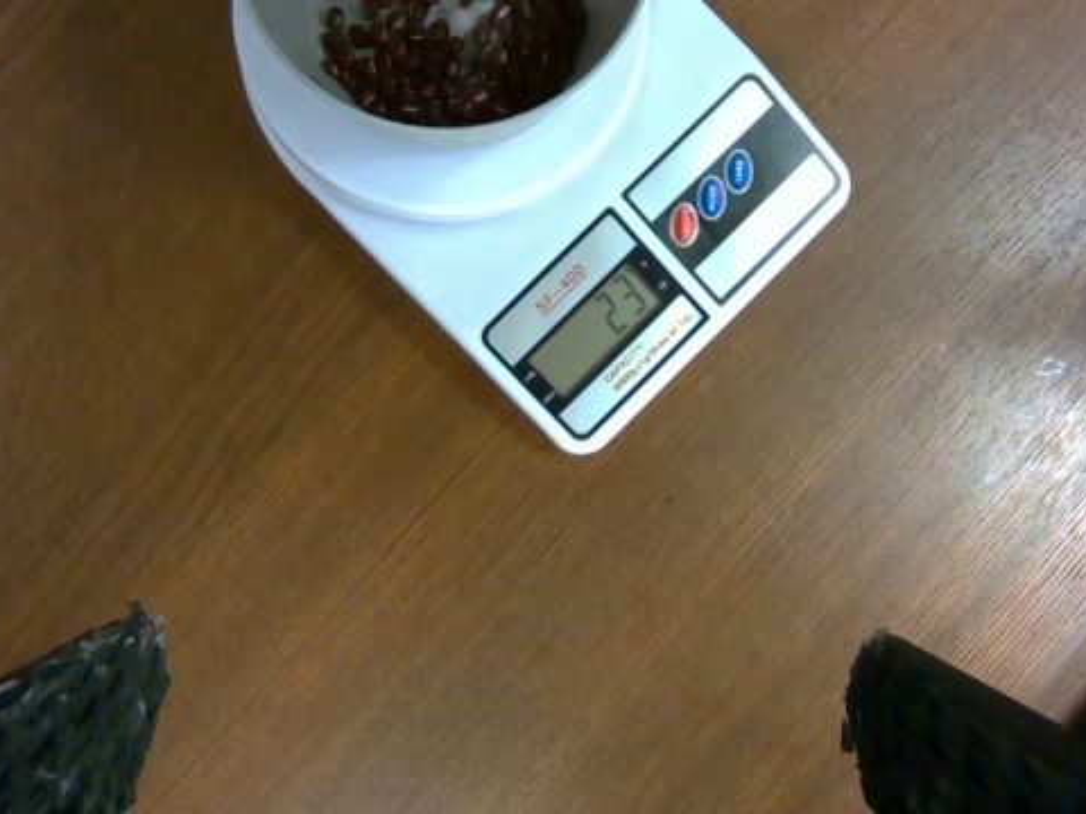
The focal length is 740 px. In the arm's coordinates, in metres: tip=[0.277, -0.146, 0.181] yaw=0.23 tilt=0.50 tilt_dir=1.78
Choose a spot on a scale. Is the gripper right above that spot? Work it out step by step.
Scale: pixel (587, 238)
Spot straight below the gripper: (509, 516)
Error right in the picture ≈ 0.027 m
Error up in the picture ≈ 0.103 m
Picture right, in the arm's axes = (cos(yaw), sin(yaw)) = (cos(0.23), sin(0.23)) = (0.974, 0.228)
Picture up, in the arm's axes = (-sin(yaw), cos(yaw)) = (-0.228, 0.974)
Move = error right × picture right + error up × picture up = 0.027 × (0.974, 0.228) + 0.103 × (-0.228, 0.974) = (0.003, 0.106) m
New position = tip + move = (0.277, -0.146) + (0.003, 0.106) = (0.280, -0.040) m
Length of the move = √(0.003² + 0.106²) = 0.106 m
Lined up (within 0.02 m)? 0.106 ≥ 0.02, so no
